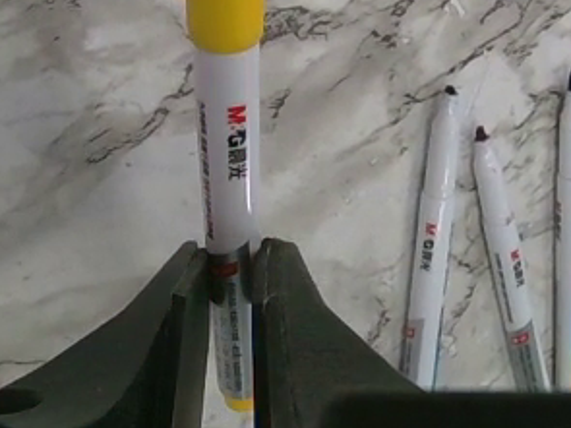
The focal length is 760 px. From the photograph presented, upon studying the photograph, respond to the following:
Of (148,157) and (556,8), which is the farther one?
(556,8)

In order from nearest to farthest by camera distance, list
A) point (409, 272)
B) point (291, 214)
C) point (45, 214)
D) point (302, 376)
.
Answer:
point (302, 376), point (45, 214), point (291, 214), point (409, 272)

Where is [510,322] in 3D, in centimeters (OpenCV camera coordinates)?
(7.4, 3.6, 25.6)

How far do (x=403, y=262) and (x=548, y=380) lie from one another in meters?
0.089

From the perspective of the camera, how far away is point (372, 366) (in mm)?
86

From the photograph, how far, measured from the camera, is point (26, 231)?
166 mm

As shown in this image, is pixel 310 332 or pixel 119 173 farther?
pixel 119 173

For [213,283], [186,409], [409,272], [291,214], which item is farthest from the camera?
[409,272]

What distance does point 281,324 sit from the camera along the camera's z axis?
0.099 meters

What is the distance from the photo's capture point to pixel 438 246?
0.720 feet

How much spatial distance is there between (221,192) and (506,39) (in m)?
0.126

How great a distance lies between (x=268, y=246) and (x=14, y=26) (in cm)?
6.8

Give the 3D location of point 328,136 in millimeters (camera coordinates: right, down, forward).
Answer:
(11, -20, 197)

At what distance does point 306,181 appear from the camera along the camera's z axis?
7.83 inches

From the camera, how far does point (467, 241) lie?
24.0 centimetres

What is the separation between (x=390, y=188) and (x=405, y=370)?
6.1 cm

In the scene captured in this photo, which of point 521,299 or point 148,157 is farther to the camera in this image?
point 521,299

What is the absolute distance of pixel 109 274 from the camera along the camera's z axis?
18.0 cm

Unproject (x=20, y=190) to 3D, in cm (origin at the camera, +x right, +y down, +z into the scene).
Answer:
(-5.7, -0.5, 16.2)

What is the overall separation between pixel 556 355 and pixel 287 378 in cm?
22.8

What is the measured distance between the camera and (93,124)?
0.539 ft

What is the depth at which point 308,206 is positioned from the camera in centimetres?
20.2

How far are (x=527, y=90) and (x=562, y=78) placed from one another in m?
0.015
